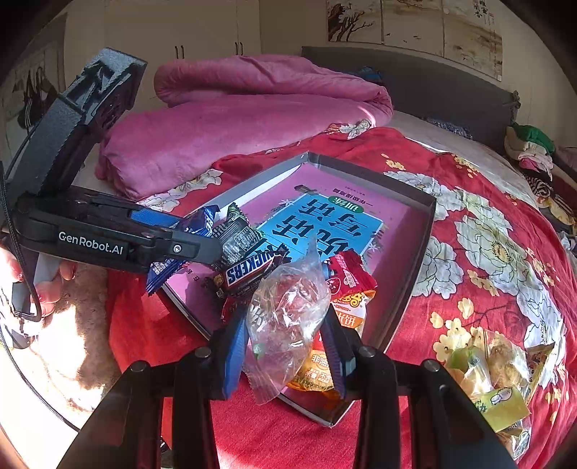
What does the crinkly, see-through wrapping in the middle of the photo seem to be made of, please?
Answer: Clear plastic film
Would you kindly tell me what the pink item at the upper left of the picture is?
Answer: It appears to be a thick pink quilt or blanket, folded in a heap.
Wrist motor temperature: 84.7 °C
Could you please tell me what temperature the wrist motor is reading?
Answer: The wrist motor temperature reads 84.7 °C.
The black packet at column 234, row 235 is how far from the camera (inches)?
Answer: 8.1 in
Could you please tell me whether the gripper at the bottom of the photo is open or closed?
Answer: The gripper is open, with its two fingers apart on either side of a clear wrapped item.
